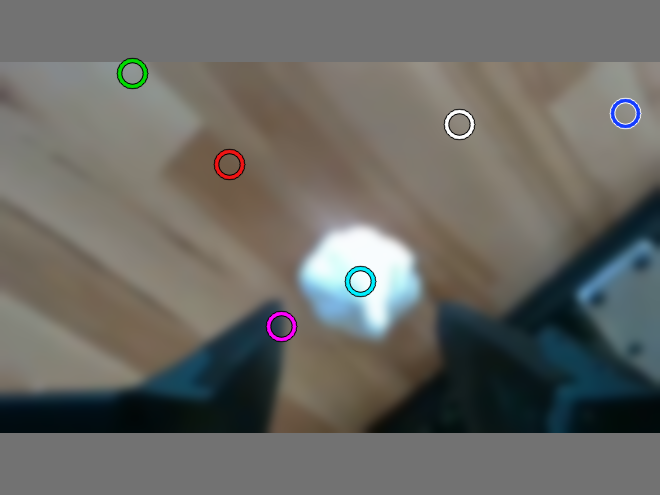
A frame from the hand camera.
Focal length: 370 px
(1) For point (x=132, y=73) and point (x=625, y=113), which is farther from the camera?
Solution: Point (x=625, y=113).
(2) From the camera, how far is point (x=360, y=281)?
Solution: 0.161 meters.
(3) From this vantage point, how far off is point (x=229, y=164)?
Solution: 0.175 meters.
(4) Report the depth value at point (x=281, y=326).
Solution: 0.095 meters.
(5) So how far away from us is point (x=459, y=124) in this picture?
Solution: 0.183 meters.
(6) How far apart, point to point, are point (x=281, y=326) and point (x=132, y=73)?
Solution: 0.135 meters.
